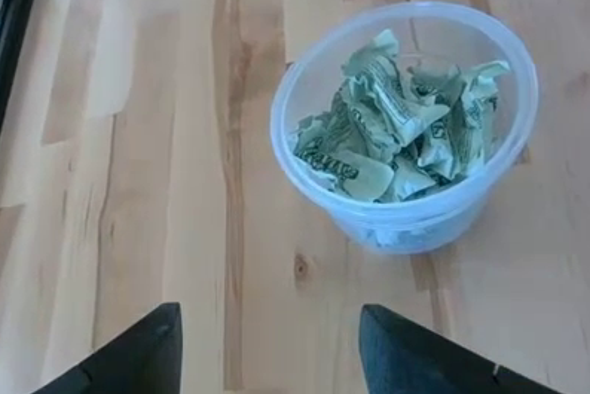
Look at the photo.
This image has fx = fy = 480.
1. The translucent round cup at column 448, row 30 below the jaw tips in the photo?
No.
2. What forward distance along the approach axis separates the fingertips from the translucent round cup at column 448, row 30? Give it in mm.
To be level with the translucent round cup at column 448, row 30, the gripper must still advance 133 millimetres.
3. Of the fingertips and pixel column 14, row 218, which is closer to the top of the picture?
Pixel column 14, row 218 is closer to the top edge than the fingertips.
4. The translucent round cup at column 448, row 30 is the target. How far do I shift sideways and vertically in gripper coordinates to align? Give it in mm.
The sideways and vertical offset from the gripper's axis to the translucent round cup at column 448, row 30 is 86 millimetres right and 71 millimetres up.
